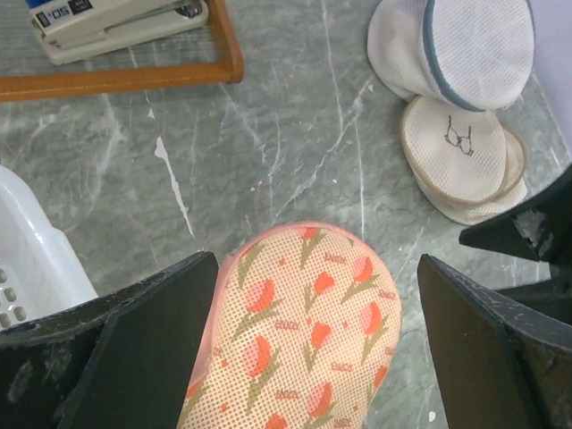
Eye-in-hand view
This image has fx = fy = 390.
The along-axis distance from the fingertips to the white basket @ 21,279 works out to 6.1cm.
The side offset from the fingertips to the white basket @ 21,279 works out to 22.7cm left.
